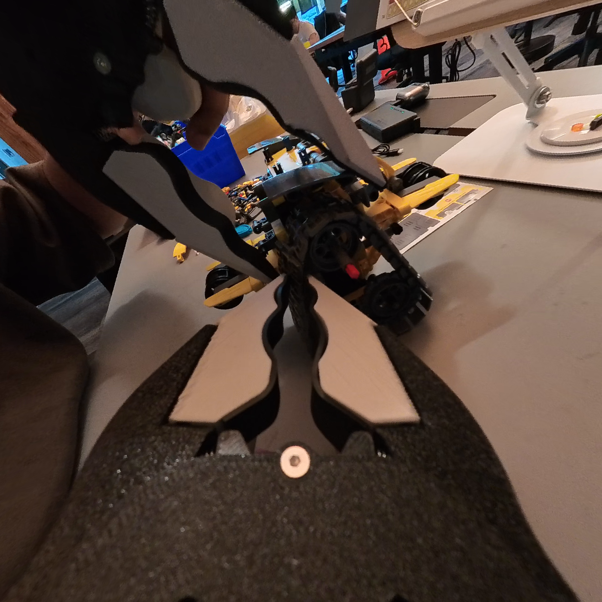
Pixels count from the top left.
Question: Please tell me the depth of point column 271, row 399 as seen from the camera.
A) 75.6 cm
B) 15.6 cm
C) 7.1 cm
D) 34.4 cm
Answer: C) 7.1 cm

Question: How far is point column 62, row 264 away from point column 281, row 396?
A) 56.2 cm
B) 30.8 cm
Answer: B) 30.8 cm

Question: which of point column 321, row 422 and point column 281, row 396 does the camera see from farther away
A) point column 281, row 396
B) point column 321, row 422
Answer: A) point column 281, row 396

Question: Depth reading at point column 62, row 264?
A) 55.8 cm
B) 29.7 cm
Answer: B) 29.7 cm

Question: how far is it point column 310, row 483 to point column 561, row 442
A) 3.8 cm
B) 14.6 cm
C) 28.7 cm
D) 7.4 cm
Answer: B) 14.6 cm

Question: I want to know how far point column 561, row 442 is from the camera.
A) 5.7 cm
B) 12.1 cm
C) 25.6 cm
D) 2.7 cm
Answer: B) 12.1 cm

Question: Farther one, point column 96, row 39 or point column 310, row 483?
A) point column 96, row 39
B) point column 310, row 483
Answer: A) point column 96, row 39

